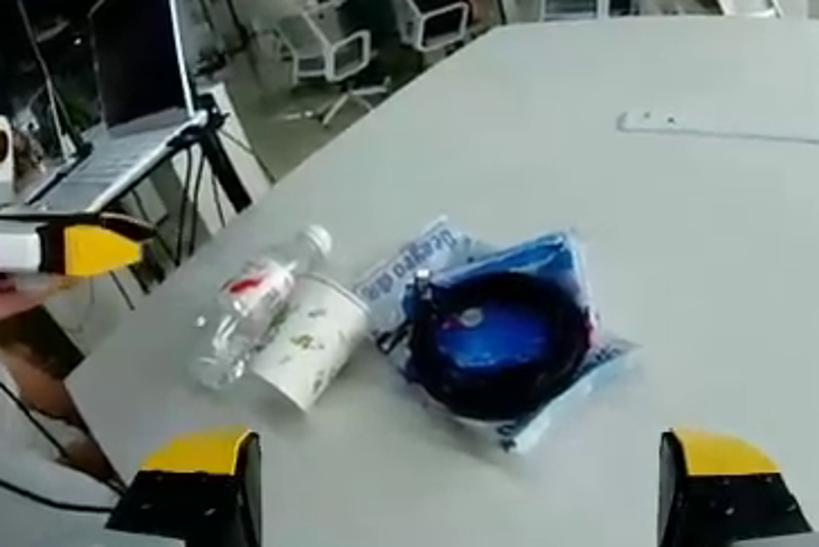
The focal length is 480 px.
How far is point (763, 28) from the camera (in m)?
0.72
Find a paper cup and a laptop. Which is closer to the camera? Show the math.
Paper cup: at (322, 323), depth ≈ 29.7 cm
Laptop: at (142, 75), depth ≈ 54.1 cm
Depths: 29.7 < 54.1
Closer: paper cup
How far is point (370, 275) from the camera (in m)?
0.38
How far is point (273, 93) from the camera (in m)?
4.33
